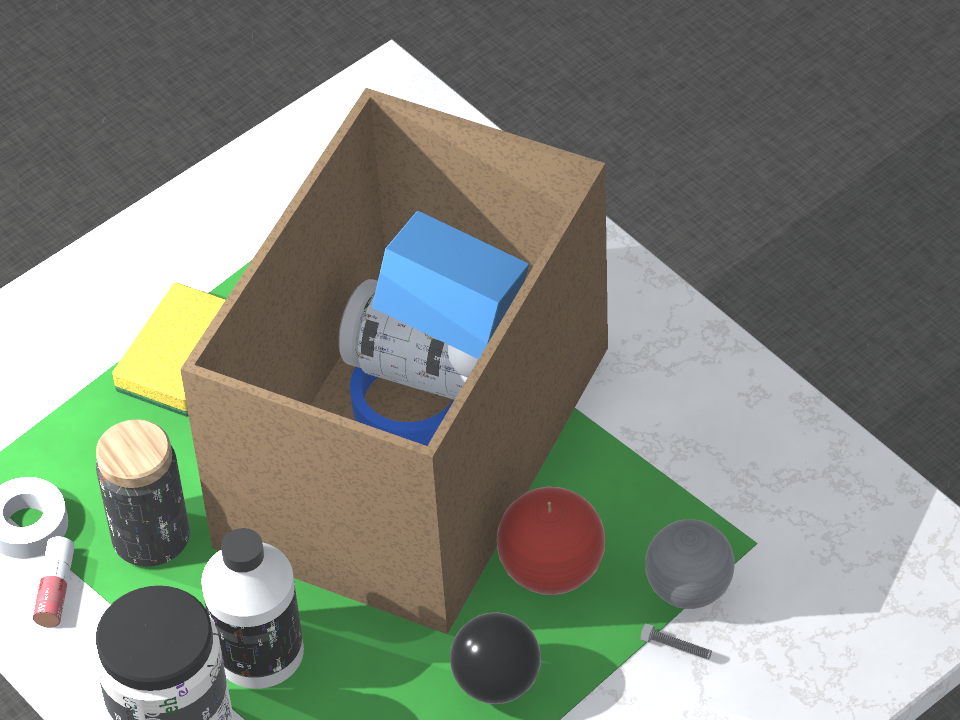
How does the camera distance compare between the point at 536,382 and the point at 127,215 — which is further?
the point at 127,215

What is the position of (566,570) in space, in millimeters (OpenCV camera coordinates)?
(64, 156, 2419)

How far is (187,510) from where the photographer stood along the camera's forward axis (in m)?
2.531

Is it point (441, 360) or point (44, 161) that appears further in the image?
point (44, 161)

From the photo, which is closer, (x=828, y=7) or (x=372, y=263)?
(x=372, y=263)

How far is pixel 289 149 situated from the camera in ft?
9.075

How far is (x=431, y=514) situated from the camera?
2333mm

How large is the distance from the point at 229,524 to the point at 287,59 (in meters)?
1.335

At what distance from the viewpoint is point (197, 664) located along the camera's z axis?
2.276m

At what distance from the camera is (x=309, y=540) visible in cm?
243.5

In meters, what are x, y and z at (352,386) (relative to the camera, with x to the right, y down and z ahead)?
(-0.100, 0.021, 2.567)

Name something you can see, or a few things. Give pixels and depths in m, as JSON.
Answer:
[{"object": "sponge", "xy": [166, 348], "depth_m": 2.602}]

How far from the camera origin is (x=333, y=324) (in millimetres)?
2579

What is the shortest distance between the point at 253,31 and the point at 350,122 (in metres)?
1.295

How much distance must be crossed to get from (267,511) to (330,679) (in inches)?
5.24

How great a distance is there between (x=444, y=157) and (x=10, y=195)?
1200mm

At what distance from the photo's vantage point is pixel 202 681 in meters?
2.287

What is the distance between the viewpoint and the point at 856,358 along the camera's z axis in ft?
11.203
